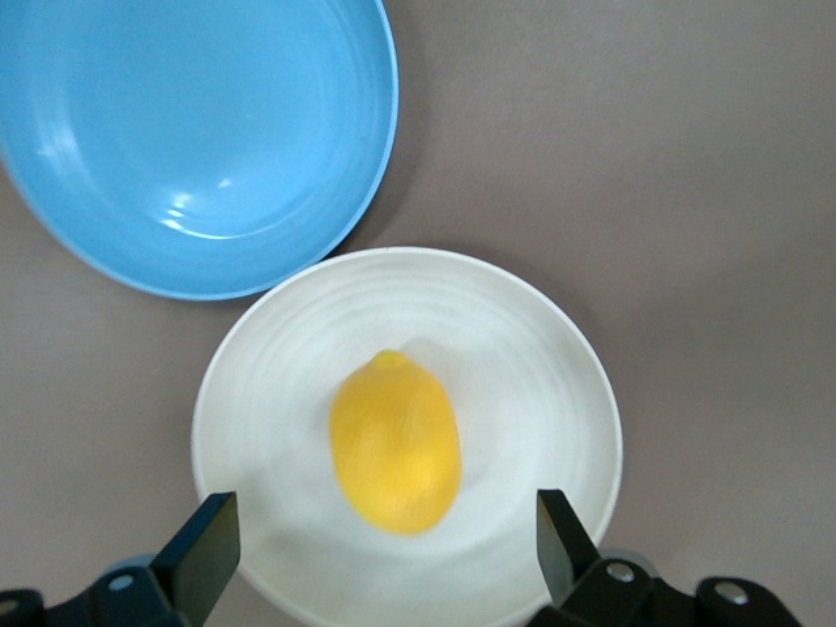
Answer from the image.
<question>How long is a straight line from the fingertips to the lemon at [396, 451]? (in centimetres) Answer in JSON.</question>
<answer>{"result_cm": 5.4}</answer>
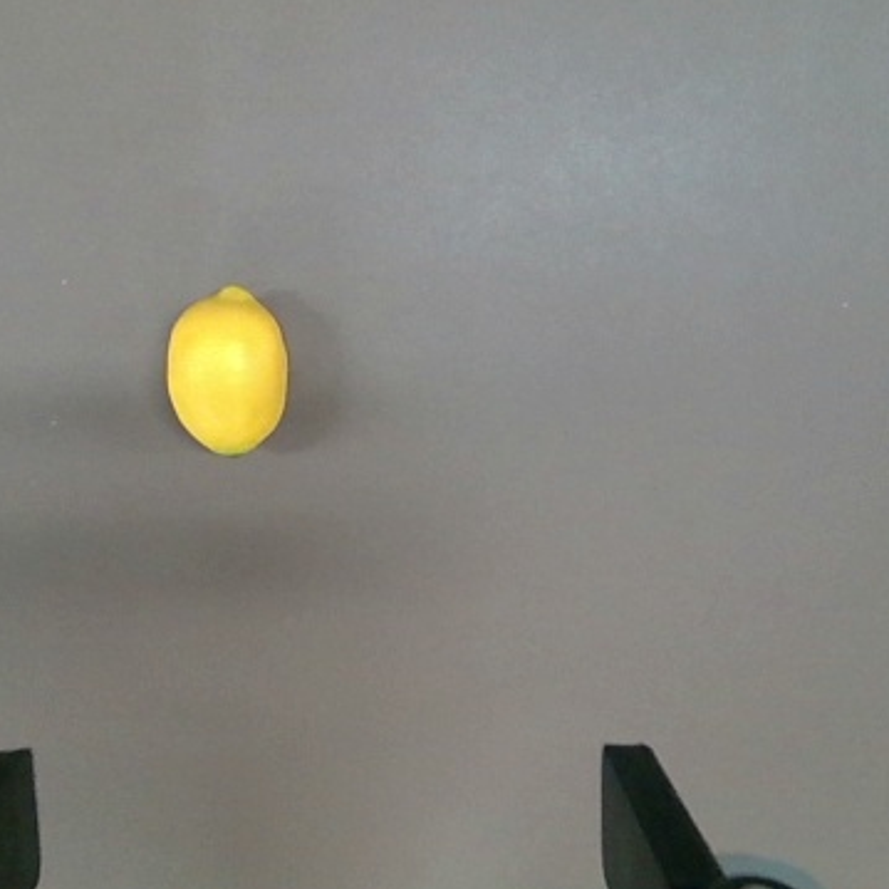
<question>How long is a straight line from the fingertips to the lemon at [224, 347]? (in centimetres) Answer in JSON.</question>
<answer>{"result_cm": 35.1}</answer>
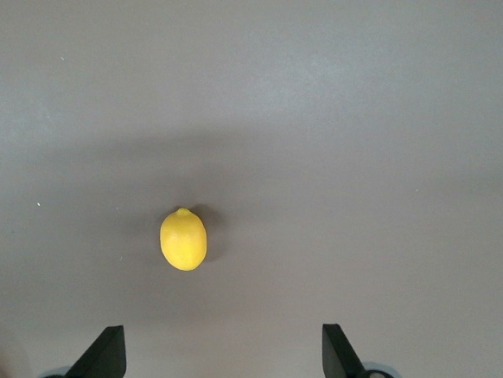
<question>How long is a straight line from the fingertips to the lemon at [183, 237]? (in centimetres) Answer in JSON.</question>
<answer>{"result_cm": 29.8}</answer>
